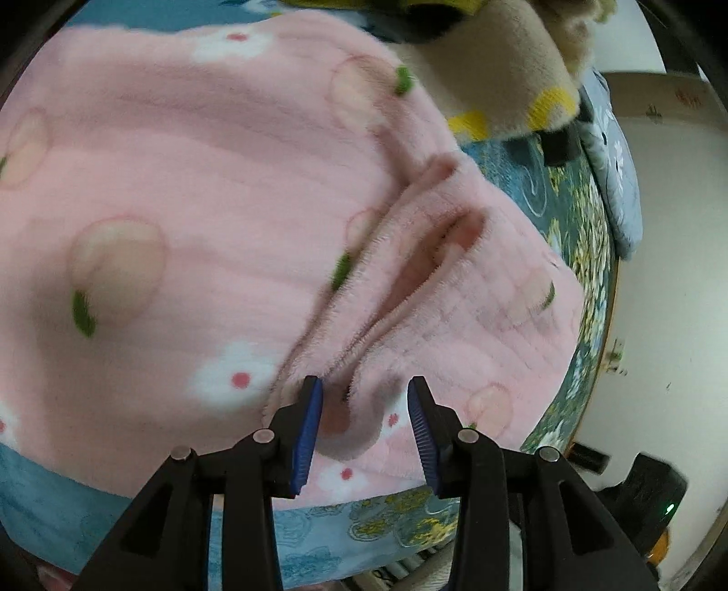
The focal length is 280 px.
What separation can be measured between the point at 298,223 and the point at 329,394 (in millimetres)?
79

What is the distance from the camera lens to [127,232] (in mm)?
79

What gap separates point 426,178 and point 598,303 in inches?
26.12

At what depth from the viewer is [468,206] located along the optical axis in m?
0.123

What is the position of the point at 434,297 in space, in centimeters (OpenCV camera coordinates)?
(3.1, -0.6, 11.9)

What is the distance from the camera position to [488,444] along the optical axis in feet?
0.233

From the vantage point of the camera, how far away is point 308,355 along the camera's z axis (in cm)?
12.3

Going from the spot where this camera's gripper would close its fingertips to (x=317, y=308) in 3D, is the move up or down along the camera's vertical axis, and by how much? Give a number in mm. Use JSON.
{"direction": "up", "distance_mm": 36}

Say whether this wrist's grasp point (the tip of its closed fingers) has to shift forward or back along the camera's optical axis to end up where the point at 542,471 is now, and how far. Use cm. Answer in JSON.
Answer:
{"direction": "back", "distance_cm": 7.2}

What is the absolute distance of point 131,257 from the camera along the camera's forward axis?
0.083 meters

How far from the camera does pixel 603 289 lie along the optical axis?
0.533 meters

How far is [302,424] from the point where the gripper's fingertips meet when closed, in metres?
0.049

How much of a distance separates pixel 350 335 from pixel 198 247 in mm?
77

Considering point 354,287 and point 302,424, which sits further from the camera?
point 354,287

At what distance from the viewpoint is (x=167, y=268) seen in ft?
0.302

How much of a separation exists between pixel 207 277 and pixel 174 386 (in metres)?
0.052

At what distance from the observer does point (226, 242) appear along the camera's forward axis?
10.3cm

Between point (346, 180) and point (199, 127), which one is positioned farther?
point (346, 180)

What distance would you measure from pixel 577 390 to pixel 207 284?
29.38 inches

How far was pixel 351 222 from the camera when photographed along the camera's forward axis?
12.9 cm

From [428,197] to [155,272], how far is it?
4.94 inches

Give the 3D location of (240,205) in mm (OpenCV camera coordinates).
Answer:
(-51, -44, 104)

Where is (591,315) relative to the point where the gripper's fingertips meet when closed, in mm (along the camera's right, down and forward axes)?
(509, -26, 339)

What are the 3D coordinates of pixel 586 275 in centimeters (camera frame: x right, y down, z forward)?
(41.7, -6.8, 39.6)

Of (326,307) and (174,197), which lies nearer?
(174,197)
